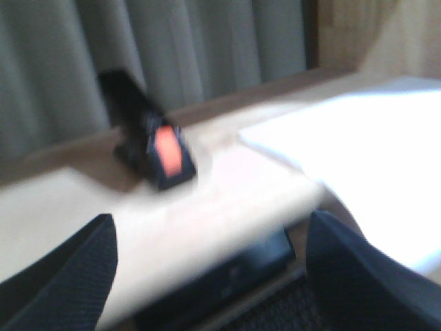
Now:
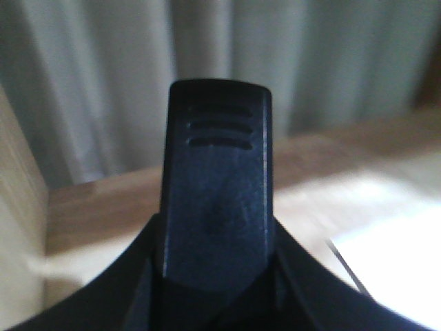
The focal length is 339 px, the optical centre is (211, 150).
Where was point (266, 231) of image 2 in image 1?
on the gripper
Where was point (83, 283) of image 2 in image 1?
[17, 204]
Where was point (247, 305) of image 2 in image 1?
moved
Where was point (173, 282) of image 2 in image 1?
moved
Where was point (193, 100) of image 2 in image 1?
moved
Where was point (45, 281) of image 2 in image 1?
out of view
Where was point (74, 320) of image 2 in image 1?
on the gripper
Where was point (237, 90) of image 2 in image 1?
moved
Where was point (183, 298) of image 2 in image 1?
moved
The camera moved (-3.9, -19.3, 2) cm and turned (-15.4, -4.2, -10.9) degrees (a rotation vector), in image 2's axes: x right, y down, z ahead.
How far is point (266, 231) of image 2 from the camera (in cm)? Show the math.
Same point in image 1: it moves with the camera, so can't triangulate
Depth ≈ 9.1 cm
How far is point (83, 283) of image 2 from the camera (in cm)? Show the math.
Same point in image 1: (17, 204)
Lens distortion: small
Corrected for the turn = (17, 204) rotated by (15.4, 4.2, 10.9) degrees = (49, 78)
Parallax in y = 78 − 283 = -205 px
Pixels from centre = 78 − 150 = -72 px
Depth = (focal length × move down − pixels from centre × move ahead) ÷ parallax = (339 × (-19.3) − (-72) × 2) ÷ (-205) = (-6542.7 − (-144)) ÷ (-205) = -6398.7 ÷ (-205) = 31.2 cm
